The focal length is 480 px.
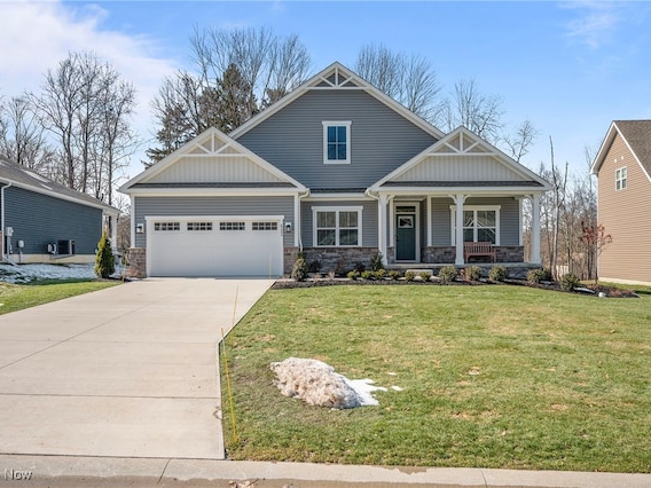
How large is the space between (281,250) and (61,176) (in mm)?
27558

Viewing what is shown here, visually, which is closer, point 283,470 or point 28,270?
point 283,470

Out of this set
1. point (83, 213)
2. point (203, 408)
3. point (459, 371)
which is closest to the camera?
point (203, 408)

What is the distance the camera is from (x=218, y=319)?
9.20 m

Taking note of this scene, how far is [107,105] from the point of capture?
35718mm

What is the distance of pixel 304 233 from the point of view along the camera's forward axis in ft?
62.7

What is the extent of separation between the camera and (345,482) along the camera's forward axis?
340 cm

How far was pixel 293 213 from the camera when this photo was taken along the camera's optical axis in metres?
17.5

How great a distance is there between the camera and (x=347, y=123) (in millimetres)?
19954

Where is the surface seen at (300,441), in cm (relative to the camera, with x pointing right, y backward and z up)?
(-20, -391, -159)

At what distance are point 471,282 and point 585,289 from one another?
348cm

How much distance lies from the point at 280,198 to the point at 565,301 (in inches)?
390

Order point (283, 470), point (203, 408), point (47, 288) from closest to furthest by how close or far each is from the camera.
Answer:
point (283, 470) < point (203, 408) < point (47, 288)

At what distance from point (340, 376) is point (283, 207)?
41.4 ft

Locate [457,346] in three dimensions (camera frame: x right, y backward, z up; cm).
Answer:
(195, -711, -151)

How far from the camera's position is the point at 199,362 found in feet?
20.6

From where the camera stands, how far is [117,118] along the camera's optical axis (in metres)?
36.2

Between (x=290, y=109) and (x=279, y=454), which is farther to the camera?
(x=290, y=109)

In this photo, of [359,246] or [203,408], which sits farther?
[359,246]

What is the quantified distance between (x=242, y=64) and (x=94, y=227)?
15271mm

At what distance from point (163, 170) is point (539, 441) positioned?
1627 centimetres

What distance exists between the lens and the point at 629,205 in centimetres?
2259

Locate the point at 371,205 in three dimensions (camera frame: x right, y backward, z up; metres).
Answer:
(1.84, -19.17, 1.52)
